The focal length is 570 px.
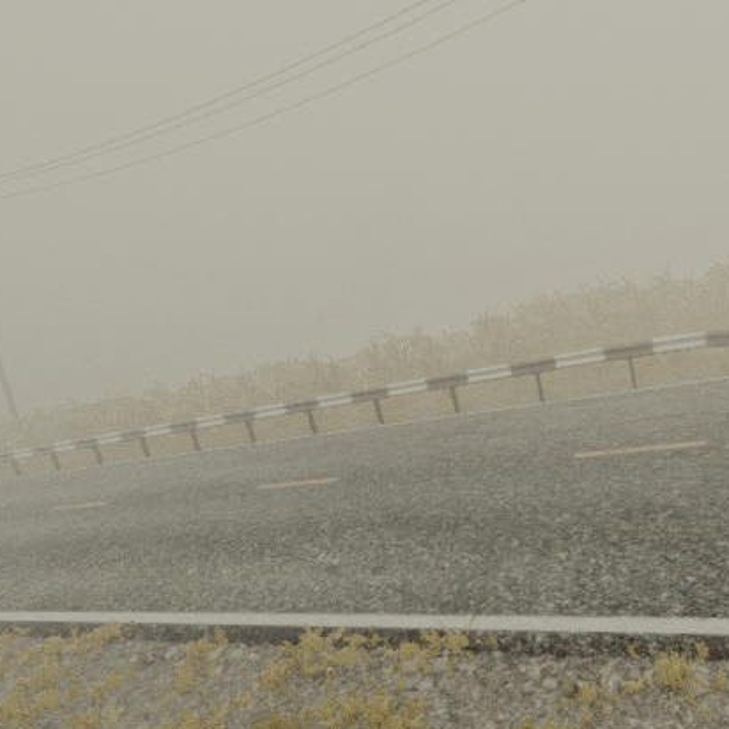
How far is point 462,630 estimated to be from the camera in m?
4.94

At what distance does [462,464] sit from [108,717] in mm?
5434

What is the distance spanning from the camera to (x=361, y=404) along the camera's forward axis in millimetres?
17072

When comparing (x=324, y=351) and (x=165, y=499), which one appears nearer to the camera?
(x=165, y=499)

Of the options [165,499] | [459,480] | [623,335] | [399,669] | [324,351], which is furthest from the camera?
[324,351]

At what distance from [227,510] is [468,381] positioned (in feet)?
18.9

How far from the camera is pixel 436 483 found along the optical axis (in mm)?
8336

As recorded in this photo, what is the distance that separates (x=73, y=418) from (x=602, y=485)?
21.8 meters

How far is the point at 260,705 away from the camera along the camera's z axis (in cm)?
504

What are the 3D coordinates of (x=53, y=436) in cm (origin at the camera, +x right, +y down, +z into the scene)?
(-1271, 311, 2543)

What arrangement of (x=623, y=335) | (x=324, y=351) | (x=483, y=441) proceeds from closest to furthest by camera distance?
(x=483, y=441), (x=623, y=335), (x=324, y=351)

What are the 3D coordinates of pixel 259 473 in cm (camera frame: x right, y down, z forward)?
(-207, 225, 1178)

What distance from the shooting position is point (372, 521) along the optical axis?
771 cm

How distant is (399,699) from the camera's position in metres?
4.47

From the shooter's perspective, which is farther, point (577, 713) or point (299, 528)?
point (299, 528)

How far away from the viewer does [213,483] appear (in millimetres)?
11941

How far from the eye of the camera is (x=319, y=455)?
469 inches

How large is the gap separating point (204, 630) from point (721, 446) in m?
6.64

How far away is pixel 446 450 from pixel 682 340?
205 inches

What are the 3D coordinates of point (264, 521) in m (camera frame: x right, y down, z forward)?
(-1.50, 2.45, 8.92)

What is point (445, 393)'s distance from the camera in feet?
49.6

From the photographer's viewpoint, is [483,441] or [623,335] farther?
[623,335]
